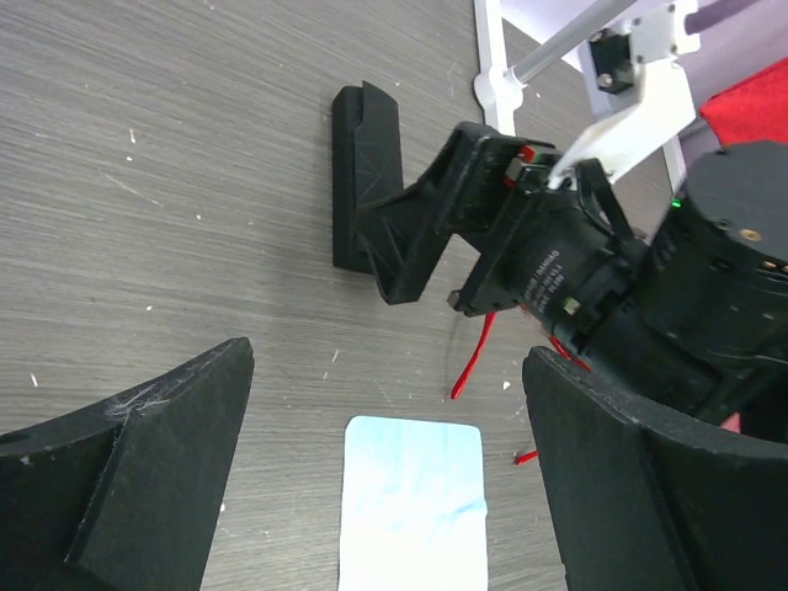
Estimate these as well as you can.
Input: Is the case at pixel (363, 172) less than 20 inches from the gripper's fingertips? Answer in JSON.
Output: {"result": true}
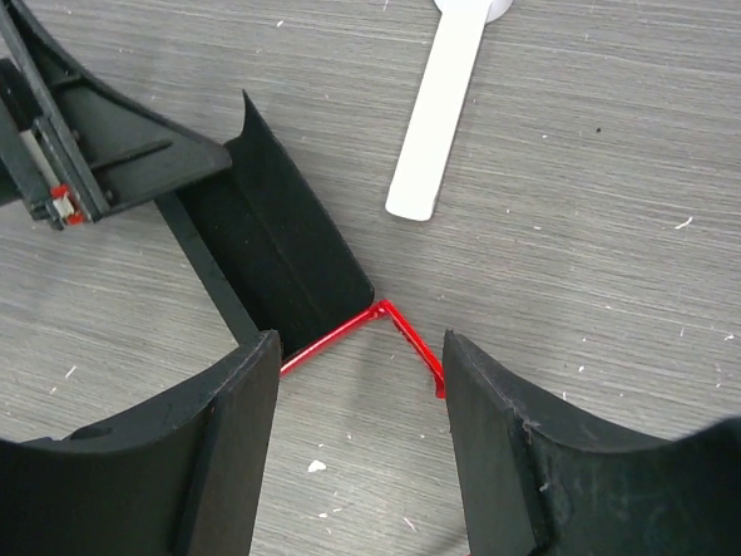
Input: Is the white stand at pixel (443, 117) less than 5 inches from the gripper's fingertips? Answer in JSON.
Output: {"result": false}
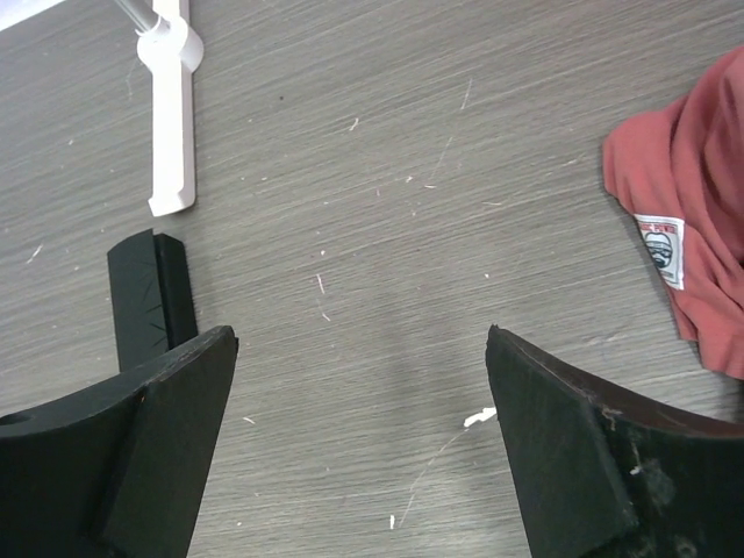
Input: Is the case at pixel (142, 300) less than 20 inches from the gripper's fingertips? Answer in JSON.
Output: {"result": true}
